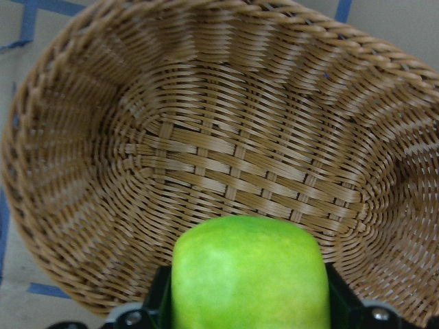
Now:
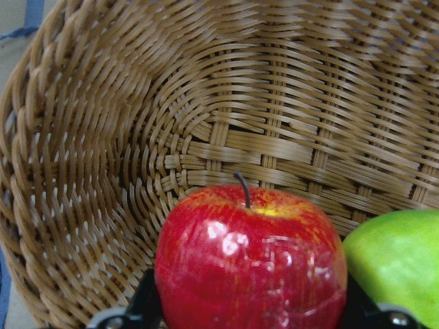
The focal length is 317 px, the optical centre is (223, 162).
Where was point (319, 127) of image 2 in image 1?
[240, 129]
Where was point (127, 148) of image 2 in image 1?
[97, 136]
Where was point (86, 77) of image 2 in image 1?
[68, 91]
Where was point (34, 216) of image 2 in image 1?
[30, 185]
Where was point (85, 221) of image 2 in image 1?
[64, 189]
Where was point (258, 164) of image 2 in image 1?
[194, 153]
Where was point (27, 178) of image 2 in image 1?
[27, 160]
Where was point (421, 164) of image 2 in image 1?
[312, 159]
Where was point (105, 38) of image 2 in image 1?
[82, 66]
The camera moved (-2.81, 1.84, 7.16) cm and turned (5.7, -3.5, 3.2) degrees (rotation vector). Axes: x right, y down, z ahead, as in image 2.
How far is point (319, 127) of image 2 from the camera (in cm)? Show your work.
Match in image 1: (240, 129)
Lens distortion: small
With the camera's turn undone = (240, 129) rotated by (-5.7, 3.5, -3.2) degrees = (258, 159)
Shift in x = 258 - 319 = -61 px
Pixels from centre = 258 - 223 = 35 px
Depth = (focal length * move right - pixels from centre * move ahead) / shift = (317 * (-2.81) - 35 * 7.16) / (-61) = (-890.77 - 250.6) / (-61) = -1141.37 / (-61) = 18.7 cm
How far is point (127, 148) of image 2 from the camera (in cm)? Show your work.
Match in image 1: (97, 136)
Lens distortion: small
With the camera's turn undone = (97, 136) rotated by (-5.7, 3.5, -3.2) degrees = (119, 174)
Shift in y = 174 - 148 = 26 px
Pixels from centre = 174 - 162 = 12 px
Depth = (focal length * move down - pixels from centre * move ahead) / shift = (317 * 1.84 - 12 * 7.16) / 26 = (583.28 - 85.92) / 26 = 497.36 / 26 = 19.1 cm
